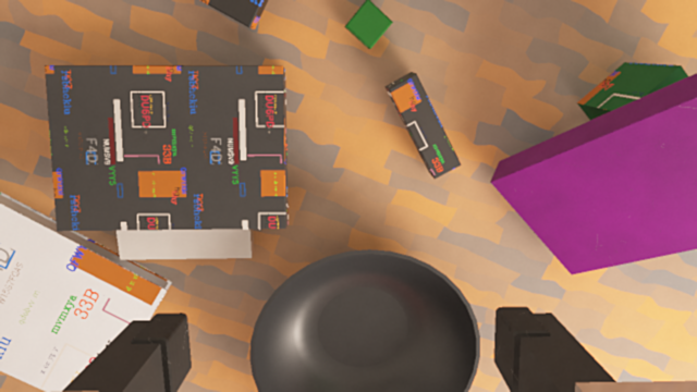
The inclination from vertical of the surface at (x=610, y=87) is 0°.
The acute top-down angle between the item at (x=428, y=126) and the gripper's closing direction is 63°.
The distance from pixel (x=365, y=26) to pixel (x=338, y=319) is 22.1 cm.
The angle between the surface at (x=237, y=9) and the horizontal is 0°.
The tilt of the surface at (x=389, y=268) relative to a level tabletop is 41°.
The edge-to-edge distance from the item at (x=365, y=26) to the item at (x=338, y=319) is 13.2 cm.
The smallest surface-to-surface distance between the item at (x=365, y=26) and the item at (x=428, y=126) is 2.8 cm.
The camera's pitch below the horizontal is 73°.
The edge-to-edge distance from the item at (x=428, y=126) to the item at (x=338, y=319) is 5.6 cm.
